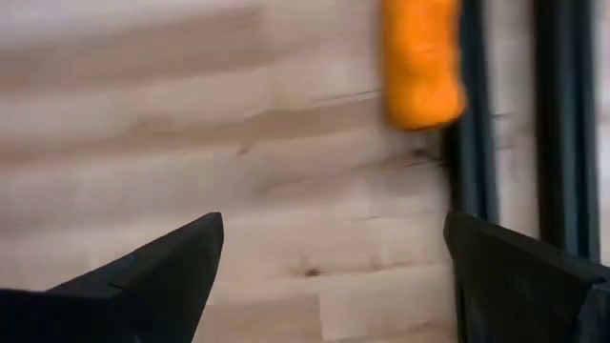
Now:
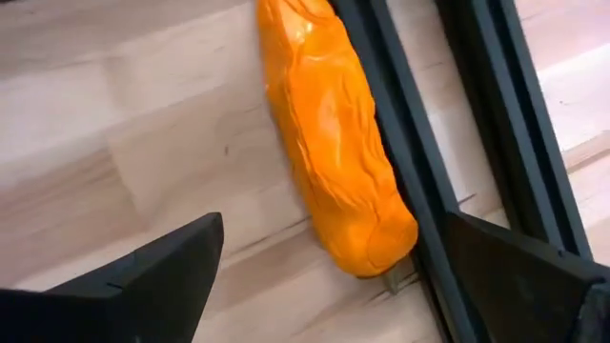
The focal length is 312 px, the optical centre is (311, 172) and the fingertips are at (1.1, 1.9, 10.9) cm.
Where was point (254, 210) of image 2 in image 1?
[342, 74]
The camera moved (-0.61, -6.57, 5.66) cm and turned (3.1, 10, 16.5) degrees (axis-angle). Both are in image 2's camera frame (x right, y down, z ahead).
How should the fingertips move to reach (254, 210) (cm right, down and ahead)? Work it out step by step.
Match in image 1: (342, 74)
Lens distortion: small
With the camera's turn undone = (342, 74) rotated by (-3.1, -10, -16.5) degrees = (262, 95)
Parallax in y = 95 - 210 = -115 px
Pixels from centre = 95 - 172 = -77 px
Depth = (focal length · move down - pixels from centre · move ahead) / parallax = (312 · (-6.57) - (-77) · 5.66) / (-115) = (-2049.84 - (-435.82)) / (-115) = -1614.02 / (-115) = 14.0 cm
Right of the camera = (x - centre x) · depth / focal length = (254 - 311) · 14.0 / 312 = -2.6 cm
Down from the camera = (y - centre y) · depth / focal length = (210 - 172) · 14.0 / 312 = 1.7 cm
From the fingertips = (right, down, depth) - fingertips = (-2.6, 1.7, 14.0) - (1.1, 1.9, 10.9) = (-3.7, -0.2, 3.1) cm
Between the fingers? no
